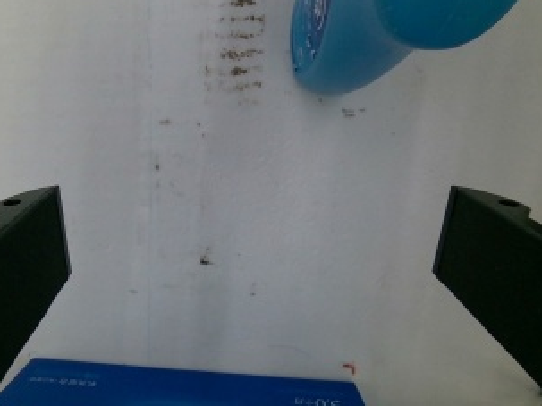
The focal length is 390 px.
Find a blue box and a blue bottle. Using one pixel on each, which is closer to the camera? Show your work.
Blue box: at (54, 383), depth ~ 26.7 cm
Blue bottle: at (365, 16), depth ~ 13.2 cm
Comparison: 13.2 < 26.7
Closer to the camera: blue bottle
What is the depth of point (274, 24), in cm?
26.0
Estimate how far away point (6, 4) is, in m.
0.264
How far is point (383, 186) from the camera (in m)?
0.272
